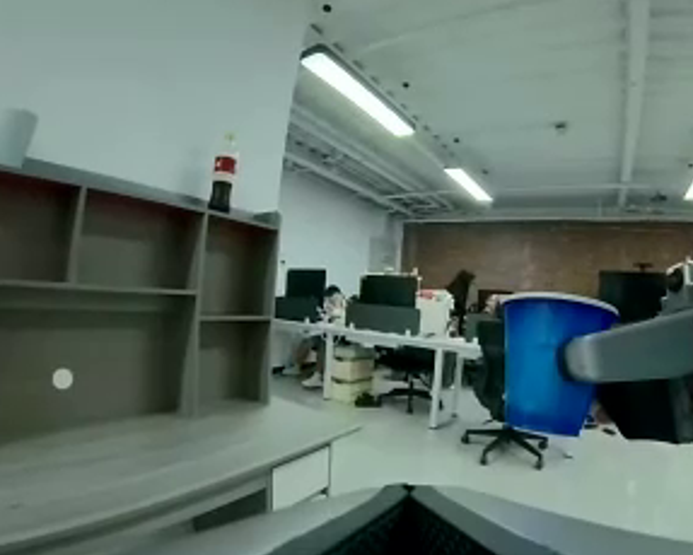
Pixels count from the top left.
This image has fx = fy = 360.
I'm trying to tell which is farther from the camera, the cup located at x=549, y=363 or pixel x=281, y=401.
Pixel x=281, y=401
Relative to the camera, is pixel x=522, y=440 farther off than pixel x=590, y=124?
No
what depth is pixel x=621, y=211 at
4.06 m
